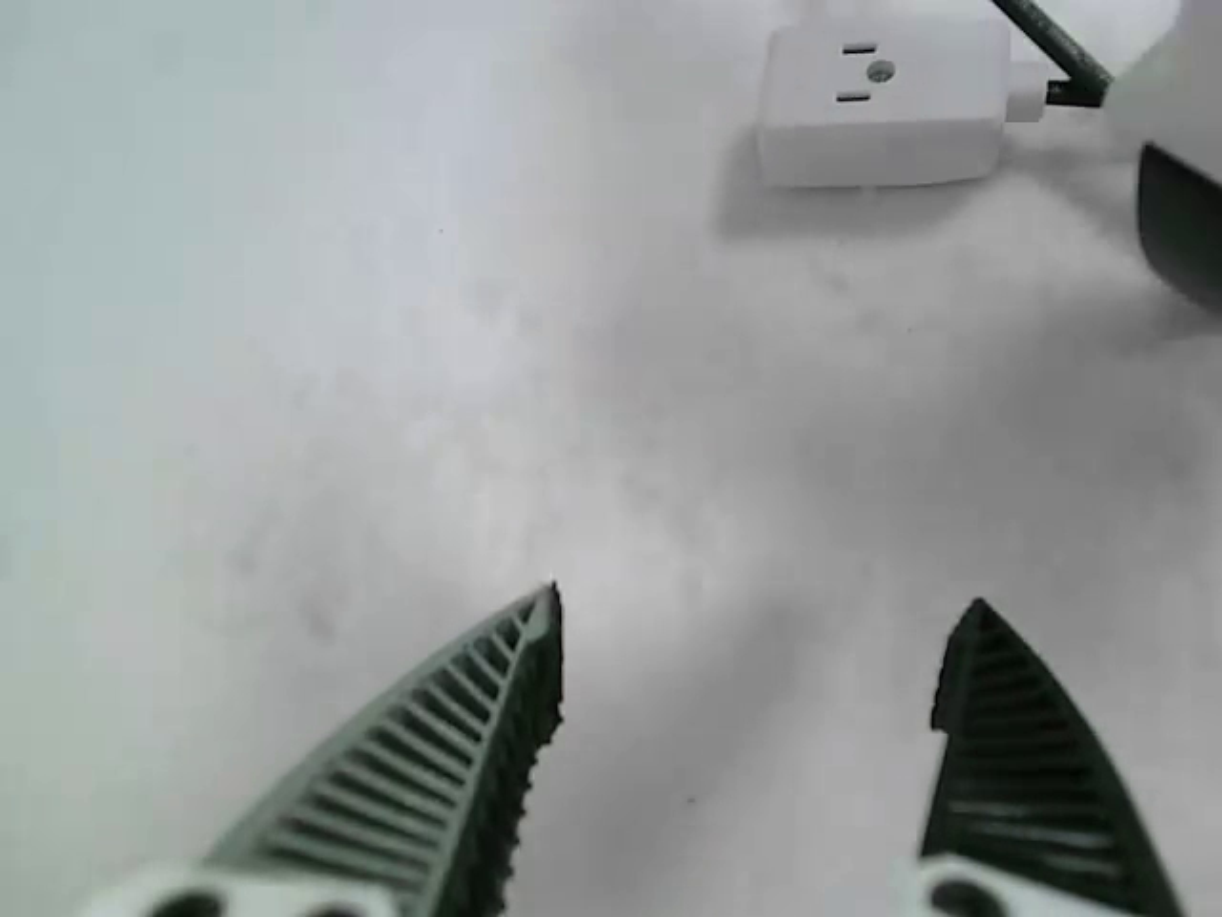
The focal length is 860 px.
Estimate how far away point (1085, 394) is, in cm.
16.4
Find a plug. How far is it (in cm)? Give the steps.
Pixel: (888, 100)
Edges: (760, 102), (1043, 102)
Apparent span = 1043 - 760 = 283 px
Real span: about 5.5 cm
Distance from the camera = focal length * real span / apparent span = 860 * 5.5 / 283 = 16.7 cm
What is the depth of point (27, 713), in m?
0.213
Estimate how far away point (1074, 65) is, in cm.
17.1
